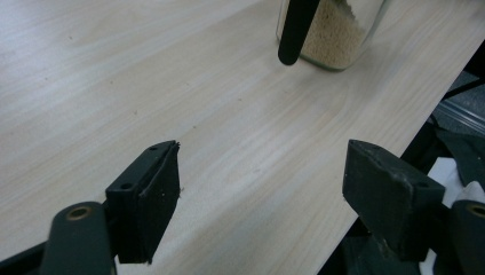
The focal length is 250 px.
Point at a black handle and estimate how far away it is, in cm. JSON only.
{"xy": [299, 25], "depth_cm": 15.6}
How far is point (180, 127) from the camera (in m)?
0.17
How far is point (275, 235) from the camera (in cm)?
13.1
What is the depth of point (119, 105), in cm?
17.3
